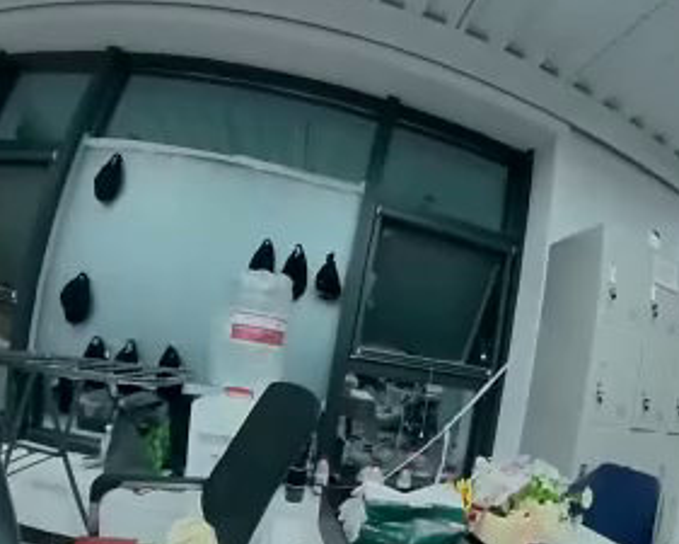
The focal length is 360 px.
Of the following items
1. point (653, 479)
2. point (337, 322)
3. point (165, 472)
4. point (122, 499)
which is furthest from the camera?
point (337, 322)

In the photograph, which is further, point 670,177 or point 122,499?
point 670,177

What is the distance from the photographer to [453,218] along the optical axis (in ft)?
6.825

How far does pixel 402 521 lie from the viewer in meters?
0.420

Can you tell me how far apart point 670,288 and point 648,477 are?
3.296 ft

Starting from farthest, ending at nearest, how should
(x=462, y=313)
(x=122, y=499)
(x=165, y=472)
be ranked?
(x=462, y=313) > (x=165, y=472) > (x=122, y=499)

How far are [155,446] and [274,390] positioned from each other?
0.949 m

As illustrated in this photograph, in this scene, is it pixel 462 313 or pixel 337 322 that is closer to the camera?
pixel 337 322

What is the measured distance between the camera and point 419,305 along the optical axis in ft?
7.086

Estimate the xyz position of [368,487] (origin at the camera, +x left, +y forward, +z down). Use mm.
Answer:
(-29, 440, 289)

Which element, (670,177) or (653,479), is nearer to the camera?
(653,479)

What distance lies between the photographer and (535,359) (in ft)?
5.373

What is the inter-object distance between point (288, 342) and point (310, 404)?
123.4cm

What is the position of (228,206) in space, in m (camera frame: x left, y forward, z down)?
(0.598, 2.067, -0.359)

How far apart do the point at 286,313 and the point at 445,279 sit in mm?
1120

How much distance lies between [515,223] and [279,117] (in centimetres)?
158.2

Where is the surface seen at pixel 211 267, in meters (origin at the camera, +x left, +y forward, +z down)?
(0.671, 1.988, -0.039)

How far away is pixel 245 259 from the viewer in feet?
6.583

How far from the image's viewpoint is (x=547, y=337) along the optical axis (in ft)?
5.231

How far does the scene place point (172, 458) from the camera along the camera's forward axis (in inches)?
66.19

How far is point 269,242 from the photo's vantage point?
2012 mm

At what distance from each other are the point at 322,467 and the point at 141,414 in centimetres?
86.7

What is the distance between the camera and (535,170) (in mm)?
2172
